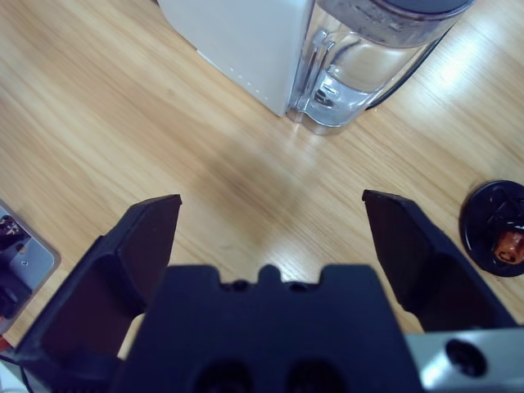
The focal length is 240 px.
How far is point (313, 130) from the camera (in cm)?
27.5
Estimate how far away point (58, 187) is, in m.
0.26
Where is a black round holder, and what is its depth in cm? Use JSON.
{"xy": [495, 224], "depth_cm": 26.7}
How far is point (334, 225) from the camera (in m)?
0.27
